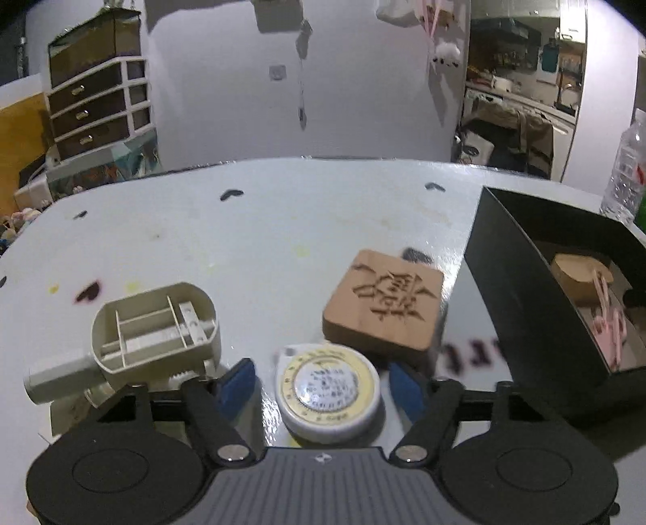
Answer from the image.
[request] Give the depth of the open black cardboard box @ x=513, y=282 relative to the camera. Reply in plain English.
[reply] The depth of the open black cardboard box @ x=513, y=282 is 157 mm.
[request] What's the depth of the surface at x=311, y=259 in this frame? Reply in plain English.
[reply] Measured from the camera, the surface at x=311, y=259 is 233 mm away.
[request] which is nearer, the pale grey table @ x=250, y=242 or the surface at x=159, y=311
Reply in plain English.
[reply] Of the pale grey table @ x=250, y=242 and the surface at x=159, y=311, the camera is closer to the surface at x=159, y=311.
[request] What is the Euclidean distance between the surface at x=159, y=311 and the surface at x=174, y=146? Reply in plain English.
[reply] The straight-line distance between the surface at x=159, y=311 and the surface at x=174, y=146 is 1059 mm.
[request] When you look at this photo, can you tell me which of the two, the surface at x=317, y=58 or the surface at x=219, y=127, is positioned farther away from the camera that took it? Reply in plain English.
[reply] Out of the surface at x=317, y=58 and the surface at x=219, y=127, the one further from the camera is the surface at x=219, y=127.
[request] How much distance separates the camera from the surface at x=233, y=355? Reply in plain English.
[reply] The camera sees the surface at x=233, y=355 at a depth of 167 mm.
